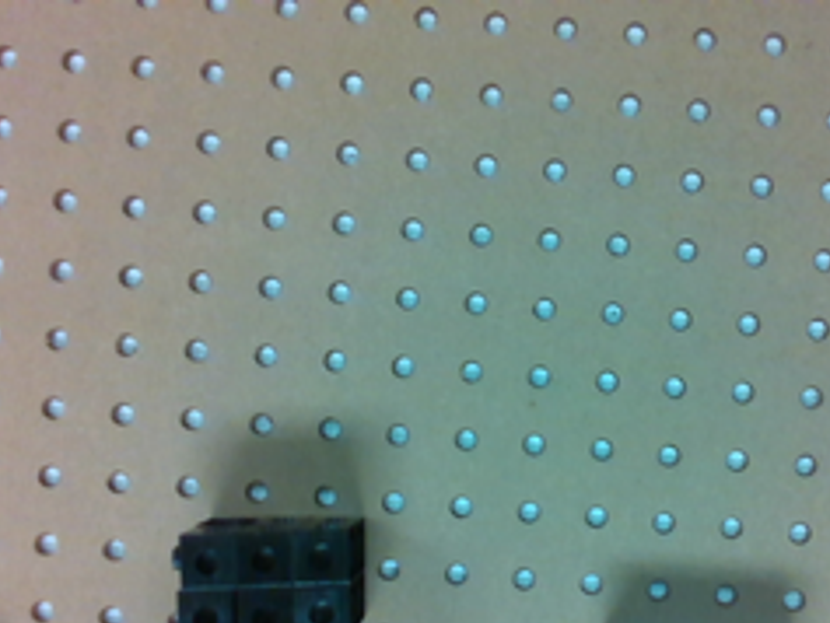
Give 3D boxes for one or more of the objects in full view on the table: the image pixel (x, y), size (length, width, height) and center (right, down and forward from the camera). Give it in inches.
black block: [323, 551], [0.8, 0.8, 1.5], [-1.1, 3.3, 15.0] in

